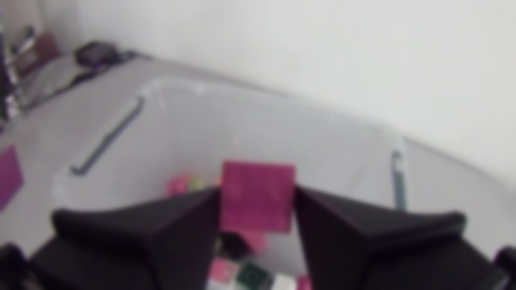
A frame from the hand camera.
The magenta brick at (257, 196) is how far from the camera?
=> ~120 mm
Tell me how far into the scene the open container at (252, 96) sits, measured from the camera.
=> ~227 mm
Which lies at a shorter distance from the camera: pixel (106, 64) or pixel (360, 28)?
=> pixel (360, 28)
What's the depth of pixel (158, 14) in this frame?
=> ~557 mm
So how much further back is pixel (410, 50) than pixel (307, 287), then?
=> ~104 mm
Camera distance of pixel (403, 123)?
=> ~428 mm
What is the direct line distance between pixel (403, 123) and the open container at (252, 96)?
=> ~382 mm
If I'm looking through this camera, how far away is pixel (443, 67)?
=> ~304 mm
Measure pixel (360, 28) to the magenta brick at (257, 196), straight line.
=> ~385 mm
